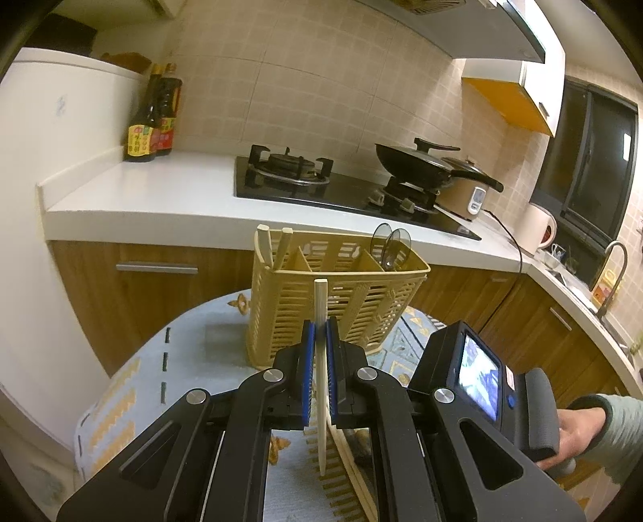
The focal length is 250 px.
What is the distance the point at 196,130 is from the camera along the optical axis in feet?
2.241

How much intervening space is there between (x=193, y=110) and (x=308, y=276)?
0.817 m

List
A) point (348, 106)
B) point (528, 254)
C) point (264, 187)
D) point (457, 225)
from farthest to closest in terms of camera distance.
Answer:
point (528, 254)
point (348, 106)
point (457, 225)
point (264, 187)

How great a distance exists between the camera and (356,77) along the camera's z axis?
0.735 metres

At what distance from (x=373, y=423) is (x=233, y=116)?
2.994ft

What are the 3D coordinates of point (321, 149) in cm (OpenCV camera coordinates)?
(0.2, -44.8, 87.7)

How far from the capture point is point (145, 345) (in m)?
0.238

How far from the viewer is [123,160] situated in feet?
1.518

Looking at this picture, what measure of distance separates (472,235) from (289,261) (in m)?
0.651

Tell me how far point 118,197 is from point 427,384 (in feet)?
1.479

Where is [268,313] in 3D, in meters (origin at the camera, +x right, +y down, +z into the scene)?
(-0.048, 0.043, 0.219)

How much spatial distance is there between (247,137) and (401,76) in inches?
26.98

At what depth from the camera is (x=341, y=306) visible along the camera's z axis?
23.8cm

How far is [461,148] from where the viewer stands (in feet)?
3.420

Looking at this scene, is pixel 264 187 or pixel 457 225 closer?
pixel 264 187

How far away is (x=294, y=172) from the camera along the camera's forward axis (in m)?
0.582

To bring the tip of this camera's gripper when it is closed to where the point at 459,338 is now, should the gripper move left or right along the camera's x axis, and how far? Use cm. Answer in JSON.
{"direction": "right", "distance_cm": 9.4}

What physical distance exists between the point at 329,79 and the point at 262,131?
0.323m

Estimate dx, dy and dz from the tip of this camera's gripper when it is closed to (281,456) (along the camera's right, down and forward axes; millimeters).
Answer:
(-38, 150, 55)

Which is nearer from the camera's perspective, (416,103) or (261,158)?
(261,158)

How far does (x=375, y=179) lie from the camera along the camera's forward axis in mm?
1019

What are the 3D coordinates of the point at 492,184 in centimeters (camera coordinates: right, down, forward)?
(42.2, -20.3, 47.7)

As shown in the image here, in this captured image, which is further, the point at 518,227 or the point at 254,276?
the point at 518,227

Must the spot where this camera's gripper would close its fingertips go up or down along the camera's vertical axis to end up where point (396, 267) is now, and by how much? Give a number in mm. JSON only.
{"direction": "up", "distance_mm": 34}

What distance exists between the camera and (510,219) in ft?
3.899

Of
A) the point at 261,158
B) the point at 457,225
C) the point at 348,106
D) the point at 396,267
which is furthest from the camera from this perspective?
the point at 348,106

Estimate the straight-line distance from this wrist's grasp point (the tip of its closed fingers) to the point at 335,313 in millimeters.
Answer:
112
